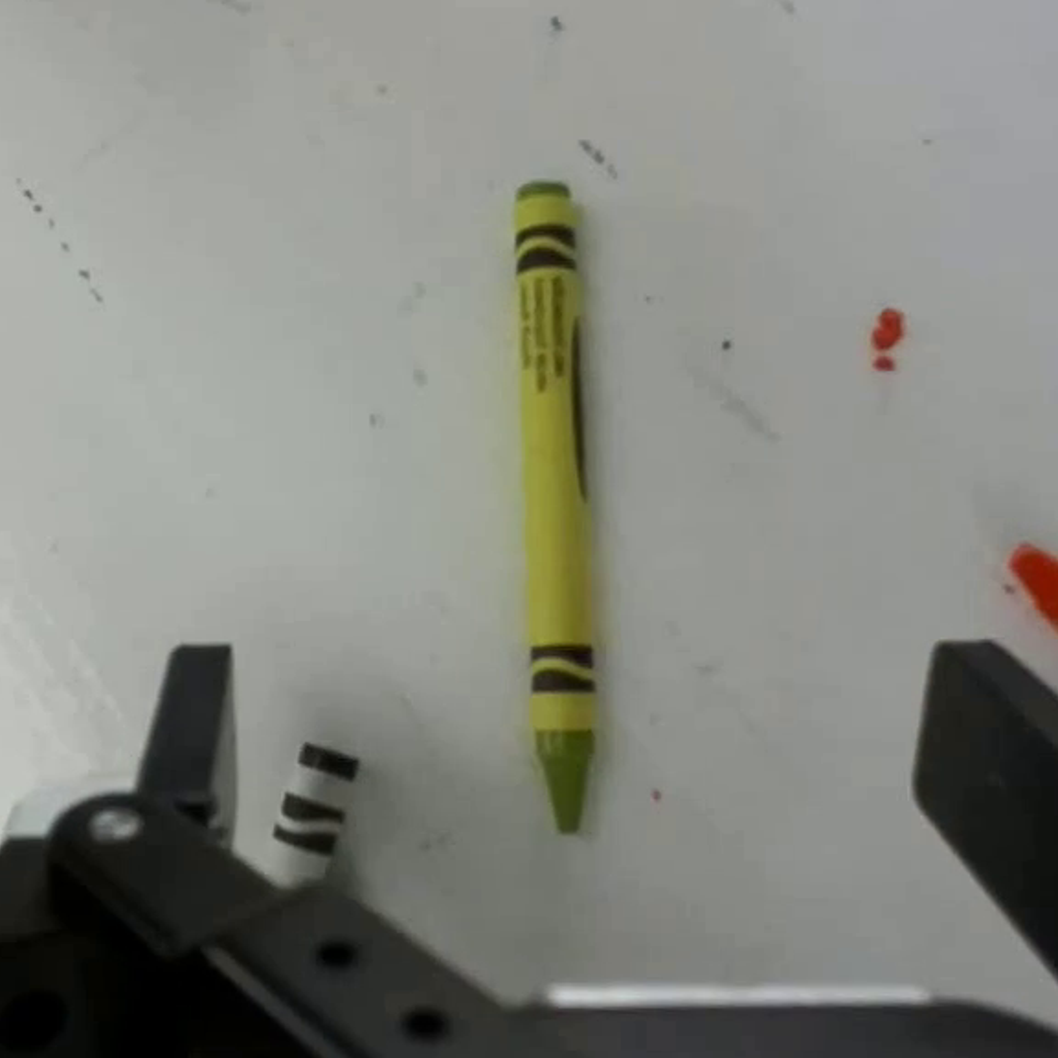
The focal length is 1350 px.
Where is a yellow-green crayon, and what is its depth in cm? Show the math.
Location: (548, 210)
Endpoints: (546, 182), (566, 832)
Apparent size = sqrt((566 - 546)^2 + (832 - 182)^2) = 650 px
Physical size ≈ 9.0 cm
Depth = focal length * physical size / apparent size = 1350 * 9.0 / 650 = 18.7 cm
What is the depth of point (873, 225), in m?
0.195
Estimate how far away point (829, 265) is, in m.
0.194
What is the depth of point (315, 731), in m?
0.185
